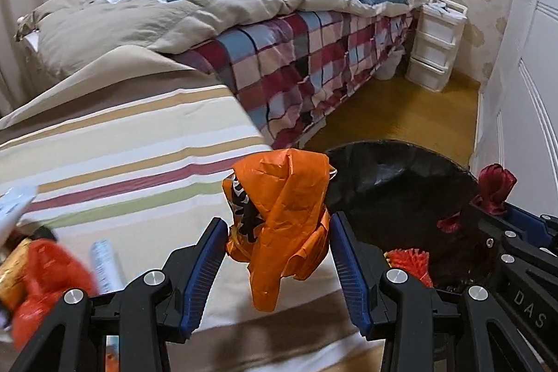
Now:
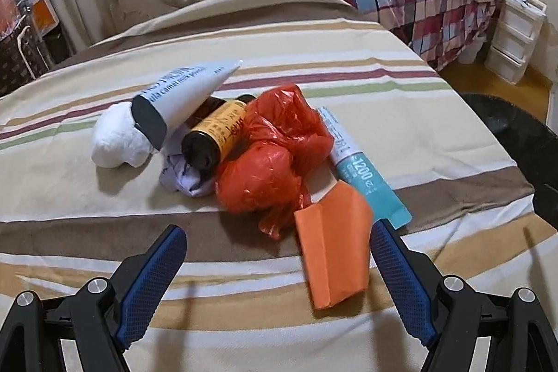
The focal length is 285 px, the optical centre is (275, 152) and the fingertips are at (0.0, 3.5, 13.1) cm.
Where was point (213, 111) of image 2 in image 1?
[14, 249]
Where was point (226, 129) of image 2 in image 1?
[10, 280]
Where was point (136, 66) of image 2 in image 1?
out of view
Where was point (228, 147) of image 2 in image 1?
[15, 296]
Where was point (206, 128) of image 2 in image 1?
out of view
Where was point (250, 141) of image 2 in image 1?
[26, 292]
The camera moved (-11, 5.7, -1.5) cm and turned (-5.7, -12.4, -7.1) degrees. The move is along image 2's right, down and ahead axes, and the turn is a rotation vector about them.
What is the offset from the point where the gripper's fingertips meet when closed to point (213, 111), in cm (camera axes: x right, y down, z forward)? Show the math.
Same point in image 1: (14, 249)
Lens distortion: too large to triangulate
Depth by eye ≈ 17.8 cm
Right of the camera = (x - centre x) × depth / focal length = (213 - 275) × 17.8 / 285 = -3.9 cm
Down from the camera = (y - centre y) × depth / focal length = (111 - 152) × 17.8 / 285 = -2.6 cm
From the fingertips = (right, down, depth) - fingertips = (-3.9, -2.6, 17.8) - (0.0, 3.5, 13.1) = (-3.9, -6.1, 4.7) cm
Between the fingers? no
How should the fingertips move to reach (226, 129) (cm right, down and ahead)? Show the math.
Same point in image 1: (10, 280)
Lens distortion: too large to triangulate
Depth by eye ≈ 15.0 cm
Right of the camera = (x - centre x) × depth / focal length = (226 - 275) × 15.0 / 285 = -2.6 cm
Down from the camera = (y - centre y) × depth / focal length = (129 - 152) × 15.0 / 285 = -1.2 cm
From the fingertips = (right, down, depth) - fingertips = (-2.6, -1.2, 15.0) - (0.0, 3.5, 13.1) = (-2.6, -4.7, 1.9) cm
Between the fingers? no
